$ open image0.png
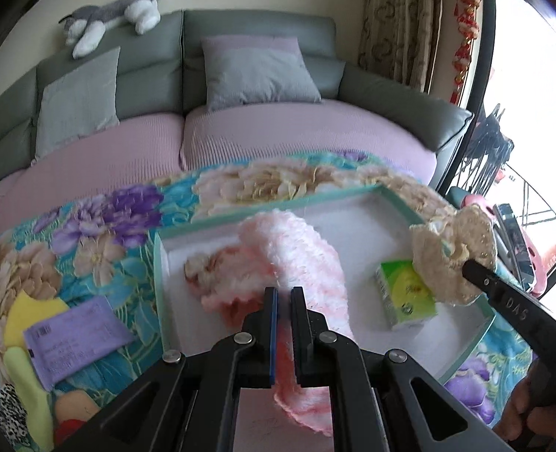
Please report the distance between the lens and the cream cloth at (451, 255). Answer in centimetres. 16.0
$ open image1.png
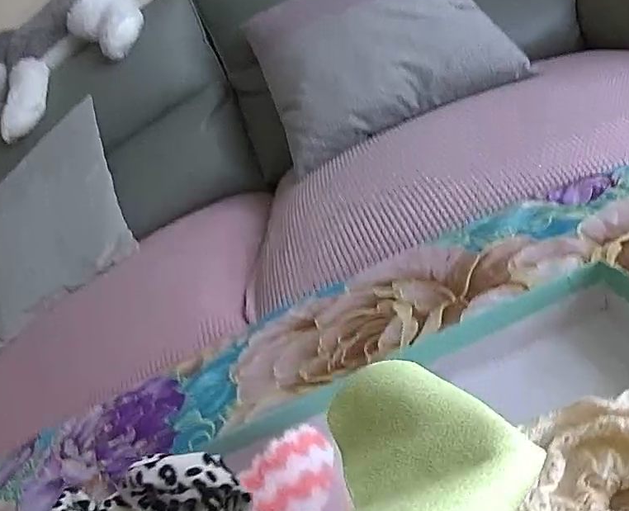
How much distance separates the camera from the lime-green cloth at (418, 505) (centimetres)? 8.6
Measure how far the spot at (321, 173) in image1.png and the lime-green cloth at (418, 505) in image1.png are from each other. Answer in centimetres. 66.0
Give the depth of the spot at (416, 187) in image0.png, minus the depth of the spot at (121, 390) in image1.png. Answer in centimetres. -12.0
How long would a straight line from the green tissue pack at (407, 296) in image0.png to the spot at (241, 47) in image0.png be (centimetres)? 87.0
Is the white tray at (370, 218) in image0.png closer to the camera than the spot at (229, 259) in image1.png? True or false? True.
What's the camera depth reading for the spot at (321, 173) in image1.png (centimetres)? 72.5
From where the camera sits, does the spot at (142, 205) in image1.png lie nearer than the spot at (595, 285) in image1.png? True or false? False.
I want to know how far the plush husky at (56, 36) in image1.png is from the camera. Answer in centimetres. 103.7
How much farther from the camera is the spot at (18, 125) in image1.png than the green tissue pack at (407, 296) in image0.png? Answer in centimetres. 81.6
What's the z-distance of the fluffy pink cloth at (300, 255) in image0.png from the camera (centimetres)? 13.9
